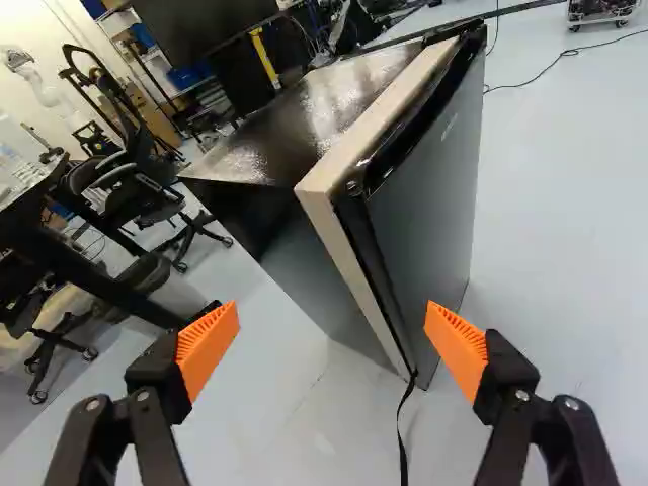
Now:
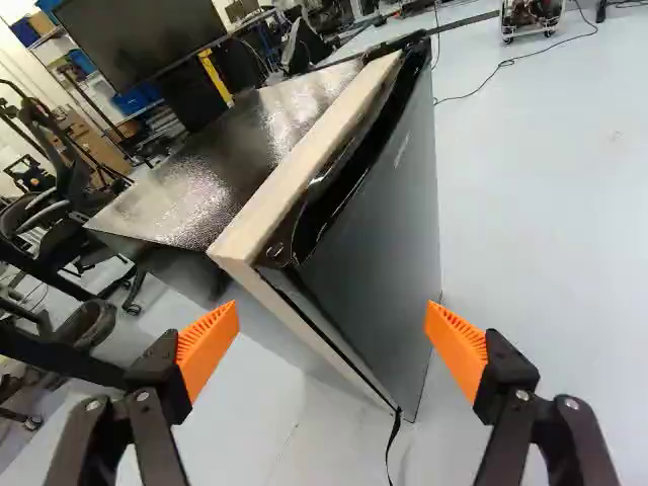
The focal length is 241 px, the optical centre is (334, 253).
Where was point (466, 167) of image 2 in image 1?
[511, 159]
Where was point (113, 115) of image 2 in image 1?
[168, 89]
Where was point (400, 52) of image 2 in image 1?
[457, 38]
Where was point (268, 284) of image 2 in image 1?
[338, 215]
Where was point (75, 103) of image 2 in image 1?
[134, 76]
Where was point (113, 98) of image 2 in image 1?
[169, 73]
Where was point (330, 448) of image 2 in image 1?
[346, 402]
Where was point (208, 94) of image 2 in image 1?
[255, 73]
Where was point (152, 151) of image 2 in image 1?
[200, 126]
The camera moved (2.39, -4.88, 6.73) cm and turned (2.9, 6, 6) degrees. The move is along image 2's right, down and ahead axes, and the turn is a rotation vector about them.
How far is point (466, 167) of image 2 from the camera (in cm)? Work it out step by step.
Same point in image 1: (511, 159)
Lens distortion: small
Without the rotation = (511, 159) rotated by (-2.9, -6, -6) degrees = (463, 163)
Shift in y = 163 - 167 = -4 px, too small to triangulate
Estimated depth ~ 135.7 cm
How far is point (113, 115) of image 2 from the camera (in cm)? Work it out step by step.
Same point in image 1: (168, 89)
Lens distortion: too large to triangulate
Estimated depth ~ 349.4 cm
